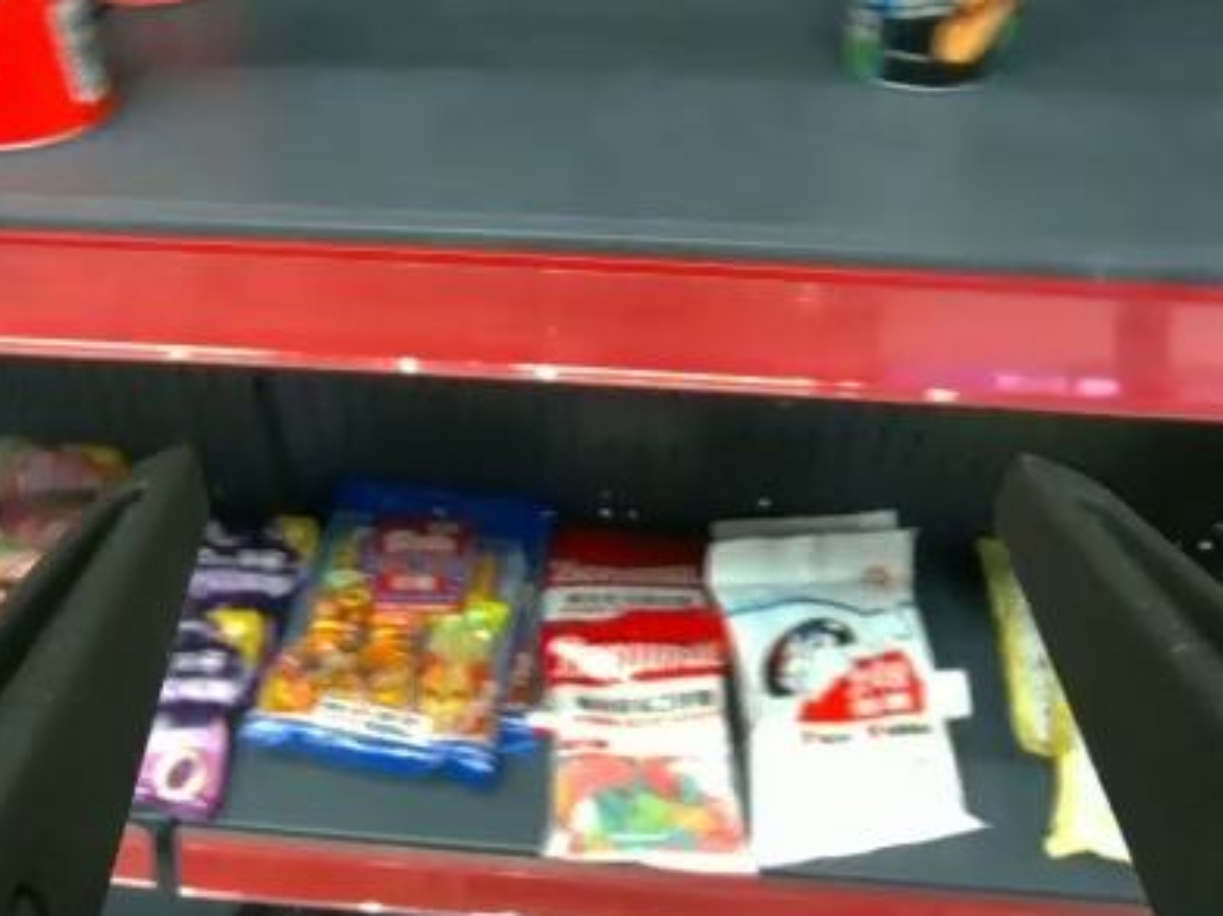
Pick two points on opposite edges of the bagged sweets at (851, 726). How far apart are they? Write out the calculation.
Real size ≈ 23.1 cm
Edge pixels: (817, 519), (872, 850)
Apparent size = √((872 - 817)² + (850 - 519)²) = 336 px
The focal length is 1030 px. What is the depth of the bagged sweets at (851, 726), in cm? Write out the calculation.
Distance from the camera = focal length · real size / apparent size = 1030 · 23.1 / 336 = 70.8 cm
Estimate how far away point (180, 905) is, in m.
0.979
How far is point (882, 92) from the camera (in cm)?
41.6
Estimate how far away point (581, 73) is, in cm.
43.4
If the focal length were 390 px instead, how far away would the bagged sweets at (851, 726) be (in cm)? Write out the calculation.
Distance from the camera = focal length · real size / apparent size = 390 · 23.1 / 336 = 26.8 cm
